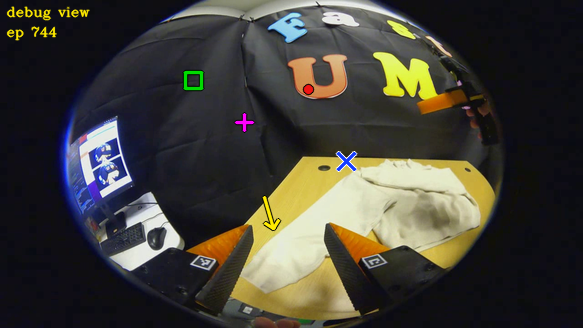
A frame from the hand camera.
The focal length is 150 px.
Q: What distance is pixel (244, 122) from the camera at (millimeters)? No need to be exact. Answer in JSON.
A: {"value_mm": 698}
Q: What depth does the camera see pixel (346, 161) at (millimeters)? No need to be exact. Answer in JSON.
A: {"value_mm": 662}
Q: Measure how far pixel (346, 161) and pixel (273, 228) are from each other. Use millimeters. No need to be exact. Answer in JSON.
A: {"value_mm": 507}
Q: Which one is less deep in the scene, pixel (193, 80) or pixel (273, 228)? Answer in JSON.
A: {"value": "pixel (273, 228)"}
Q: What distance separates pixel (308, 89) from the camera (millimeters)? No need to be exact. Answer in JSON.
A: {"value_mm": 635}
